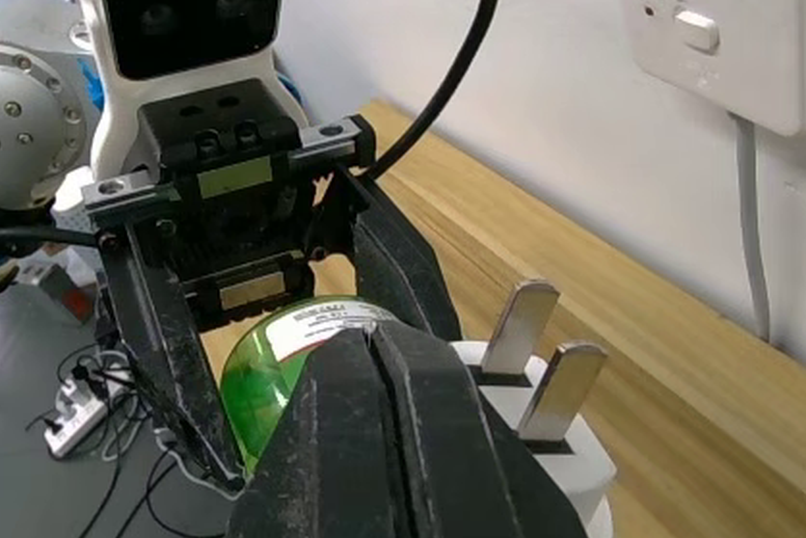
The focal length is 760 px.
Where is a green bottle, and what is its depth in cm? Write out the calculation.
Location: (267, 359)
Edges: (230, 424), (345, 297)
Apparent span = √((345 − 230)² + (424 − 297)²) = 171 px
Physical span ≈ 3.5 cm
Depth = focal length × physical span / apparent span = 760 × 3.5 / 171 = 15.6 cm
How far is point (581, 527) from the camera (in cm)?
6.6
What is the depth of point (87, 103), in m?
0.264
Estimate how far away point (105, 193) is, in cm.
18.3
